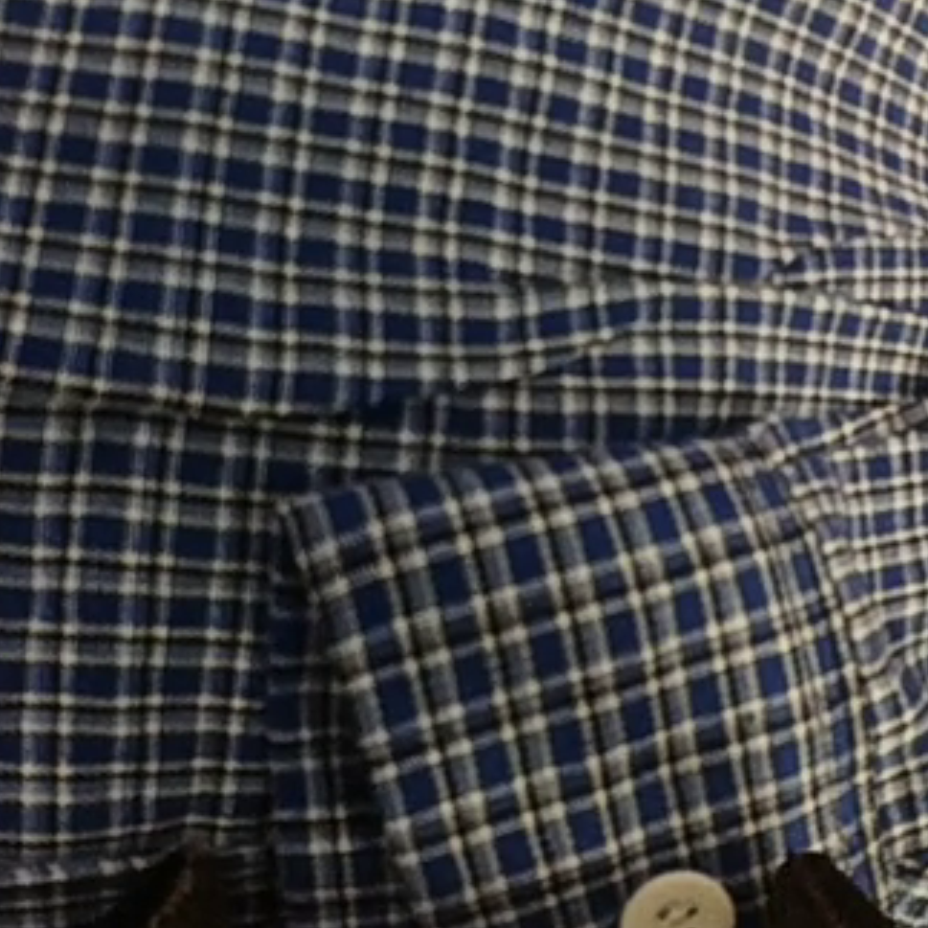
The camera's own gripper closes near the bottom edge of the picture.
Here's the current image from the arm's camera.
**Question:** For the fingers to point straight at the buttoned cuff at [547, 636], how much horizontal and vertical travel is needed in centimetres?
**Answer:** Right 0.5cm, up 2.6cm.

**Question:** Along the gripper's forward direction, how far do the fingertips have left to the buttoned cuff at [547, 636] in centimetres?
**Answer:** Around 1.5cm.

